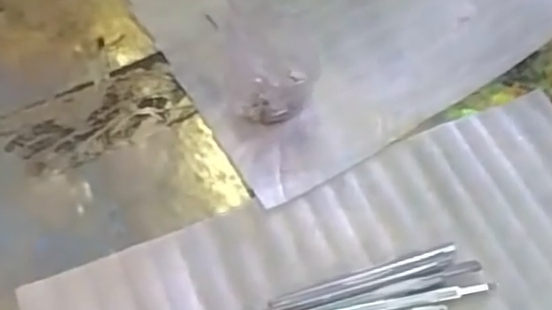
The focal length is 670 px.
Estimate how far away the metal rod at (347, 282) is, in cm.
35.3
